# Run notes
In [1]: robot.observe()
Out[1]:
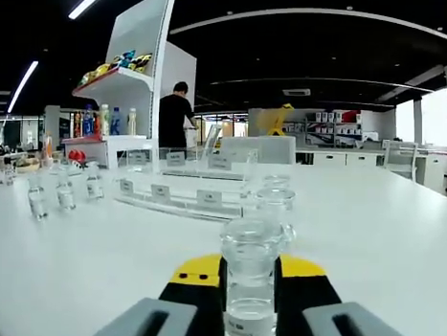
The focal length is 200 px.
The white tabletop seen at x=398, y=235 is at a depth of 213 millimetres.
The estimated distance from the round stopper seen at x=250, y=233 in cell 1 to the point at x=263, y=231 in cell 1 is 8 millimetres.
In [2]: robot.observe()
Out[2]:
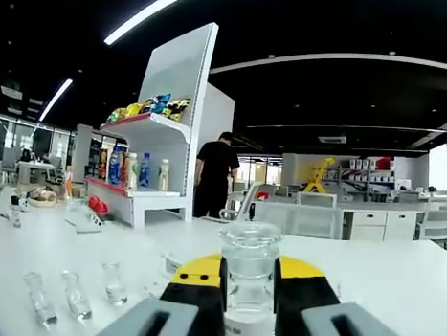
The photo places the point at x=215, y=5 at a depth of 1805 millimetres.
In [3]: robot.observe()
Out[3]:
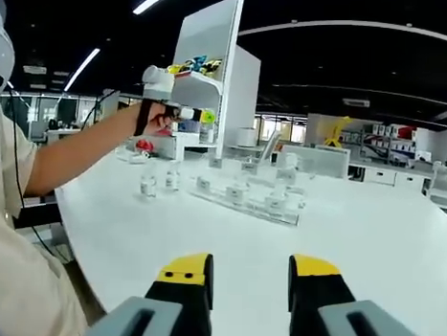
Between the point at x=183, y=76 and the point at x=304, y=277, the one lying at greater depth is the point at x=183, y=76.
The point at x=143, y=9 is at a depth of 1995 millimetres.
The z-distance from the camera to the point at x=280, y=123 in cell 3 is 5129 millimetres.
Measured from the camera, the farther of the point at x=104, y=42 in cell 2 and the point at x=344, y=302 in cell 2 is the point at x=104, y=42 in cell 2.
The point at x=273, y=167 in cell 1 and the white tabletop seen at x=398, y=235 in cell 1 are 814 millimetres apart.
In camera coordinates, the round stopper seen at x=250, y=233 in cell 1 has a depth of 112 millimetres.
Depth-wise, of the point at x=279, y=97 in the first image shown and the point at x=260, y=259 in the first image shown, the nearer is the point at x=260, y=259 in the first image shown.
